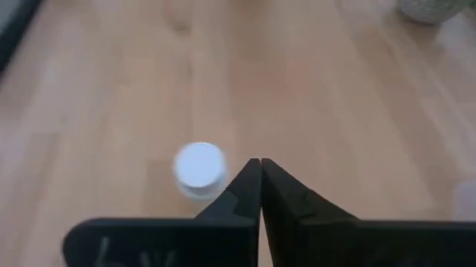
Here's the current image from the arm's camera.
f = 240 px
Operator: Is the arm lined up on the round cap near <201, 170>, give or take 0.02 m?
A: Yes
B: No
Robot: B
Operator: Tell me the along-axis distance from the gripper's tips to the round cap near <201, 170>.
A: 0.054 m
B: 0.107 m
C: 0.213 m
Robot: A
